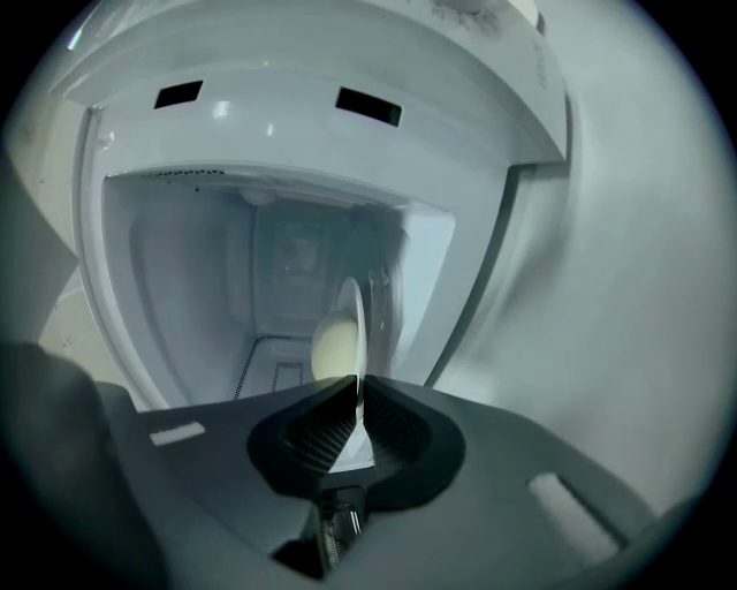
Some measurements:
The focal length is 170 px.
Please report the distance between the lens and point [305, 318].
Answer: around 14.5 inches
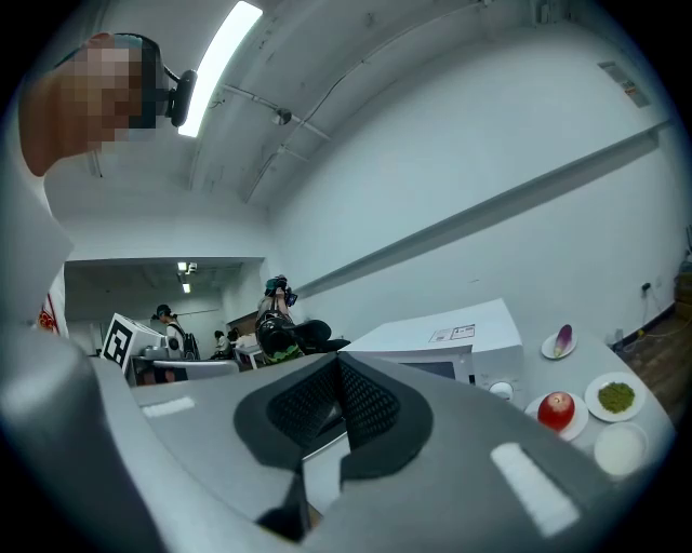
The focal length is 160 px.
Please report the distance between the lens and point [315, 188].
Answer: around 74.8 inches
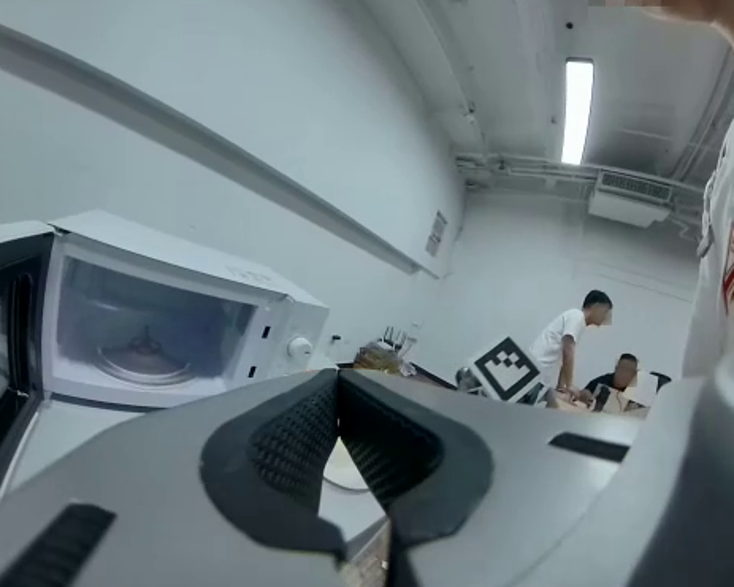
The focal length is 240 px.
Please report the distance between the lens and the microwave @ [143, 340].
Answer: around 13.7 inches
